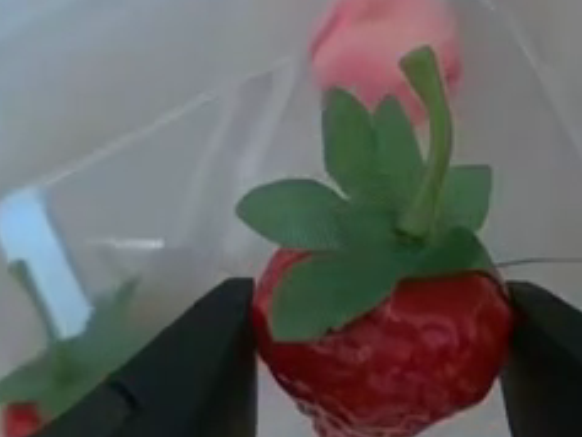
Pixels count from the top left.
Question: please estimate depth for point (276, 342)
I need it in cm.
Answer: The camera is 9.6 cm from point (276, 342).

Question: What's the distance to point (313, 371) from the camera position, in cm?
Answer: Roughly 9.5 cm from the viewpoint.

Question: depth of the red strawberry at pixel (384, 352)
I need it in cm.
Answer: About 9.3 cm from the camera.

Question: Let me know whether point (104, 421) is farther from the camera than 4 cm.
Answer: Yes.

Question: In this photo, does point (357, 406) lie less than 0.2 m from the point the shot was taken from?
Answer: Yes.

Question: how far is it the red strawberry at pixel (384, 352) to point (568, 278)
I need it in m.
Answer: They're about 0.087 m apart.

